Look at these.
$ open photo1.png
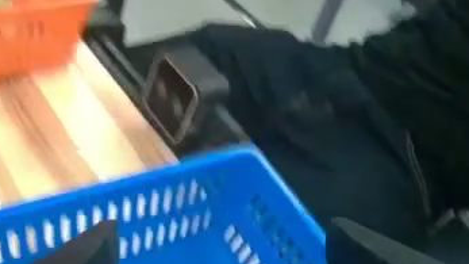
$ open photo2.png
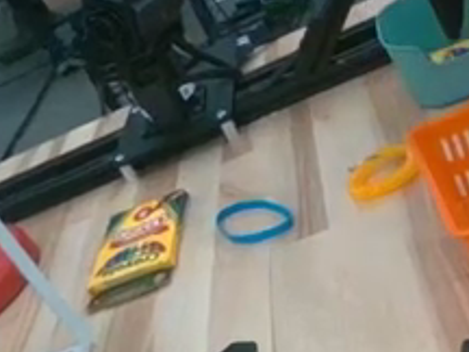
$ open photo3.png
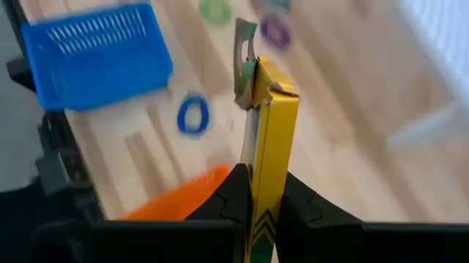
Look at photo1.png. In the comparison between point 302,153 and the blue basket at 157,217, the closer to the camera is the blue basket at 157,217.
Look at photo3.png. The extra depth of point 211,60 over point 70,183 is 110 mm.
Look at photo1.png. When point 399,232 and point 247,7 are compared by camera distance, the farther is point 247,7.
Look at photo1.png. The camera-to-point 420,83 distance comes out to 629 mm.
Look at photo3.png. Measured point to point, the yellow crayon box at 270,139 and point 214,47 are 338 mm apart.
